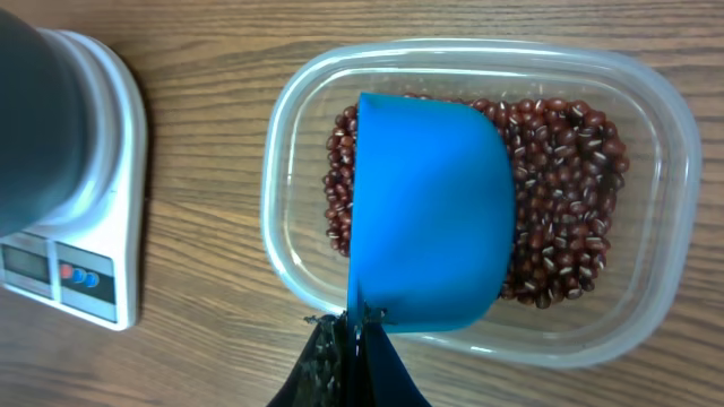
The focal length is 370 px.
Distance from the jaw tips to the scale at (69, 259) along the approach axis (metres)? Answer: Around 0.170 metres
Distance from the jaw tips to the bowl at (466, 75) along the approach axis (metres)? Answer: Around 0.084 metres
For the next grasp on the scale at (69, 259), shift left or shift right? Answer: Left
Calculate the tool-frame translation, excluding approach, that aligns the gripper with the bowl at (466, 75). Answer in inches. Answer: Right 1.7 inches, up 2.2 inches
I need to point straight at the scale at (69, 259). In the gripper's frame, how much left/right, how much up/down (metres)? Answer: Left 0.231 metres, down 0.090 metres
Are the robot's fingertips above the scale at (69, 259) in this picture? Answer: No
